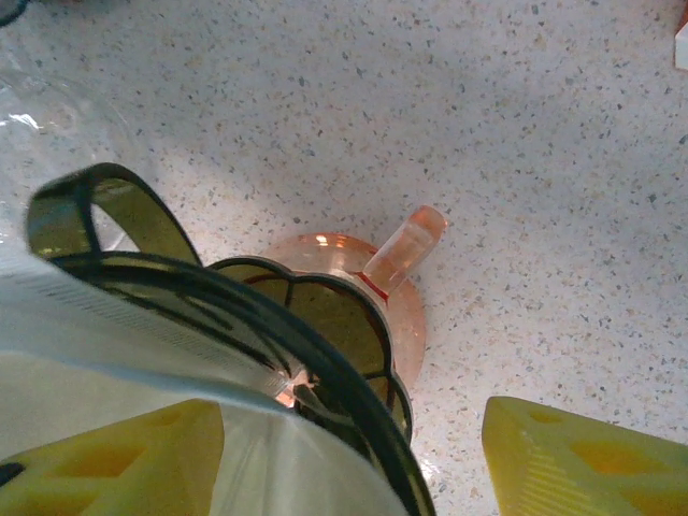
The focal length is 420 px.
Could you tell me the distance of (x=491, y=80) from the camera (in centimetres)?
21.5

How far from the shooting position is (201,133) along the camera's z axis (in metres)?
0.233

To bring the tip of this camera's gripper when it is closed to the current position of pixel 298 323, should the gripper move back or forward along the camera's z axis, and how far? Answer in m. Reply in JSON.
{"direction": "back", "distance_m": 0.031}

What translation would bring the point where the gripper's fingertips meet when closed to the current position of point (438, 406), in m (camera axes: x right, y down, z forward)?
(0.049, 0.043, 0.134)

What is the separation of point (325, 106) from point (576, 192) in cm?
13.8

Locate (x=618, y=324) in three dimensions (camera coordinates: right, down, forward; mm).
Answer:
(140, 32, 214)

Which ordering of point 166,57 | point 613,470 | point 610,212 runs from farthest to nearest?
point 166,57 → point 610,212 → point 613,470

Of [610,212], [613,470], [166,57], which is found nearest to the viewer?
[613,470]

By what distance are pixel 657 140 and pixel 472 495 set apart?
0.207 meters

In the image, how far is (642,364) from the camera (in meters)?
0.214

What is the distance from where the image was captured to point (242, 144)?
23.1 cm

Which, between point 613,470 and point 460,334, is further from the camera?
point 460,334

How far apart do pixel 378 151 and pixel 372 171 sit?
1.1 centimetres

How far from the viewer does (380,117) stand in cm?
22.2

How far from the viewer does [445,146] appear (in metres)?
0.219

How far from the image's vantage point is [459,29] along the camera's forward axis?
21.5 centimetres

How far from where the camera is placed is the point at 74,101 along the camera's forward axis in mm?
241

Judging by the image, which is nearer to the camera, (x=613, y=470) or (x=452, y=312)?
(x=613, y=470)

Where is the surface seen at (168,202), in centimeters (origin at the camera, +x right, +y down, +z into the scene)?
(-10.0, -3.4, 23.7)

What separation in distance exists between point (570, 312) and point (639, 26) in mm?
145

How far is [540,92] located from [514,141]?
27 mm

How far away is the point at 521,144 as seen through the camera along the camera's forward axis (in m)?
0.215

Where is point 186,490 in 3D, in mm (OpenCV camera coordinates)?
(-29, 41, 75)

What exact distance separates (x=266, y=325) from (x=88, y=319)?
0.033 metres

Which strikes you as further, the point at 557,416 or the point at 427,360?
the point at 427,360

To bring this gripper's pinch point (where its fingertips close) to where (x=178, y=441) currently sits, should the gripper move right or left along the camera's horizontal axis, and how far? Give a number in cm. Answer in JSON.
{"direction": "left", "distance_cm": 3.0}

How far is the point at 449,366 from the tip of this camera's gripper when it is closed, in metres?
0.144
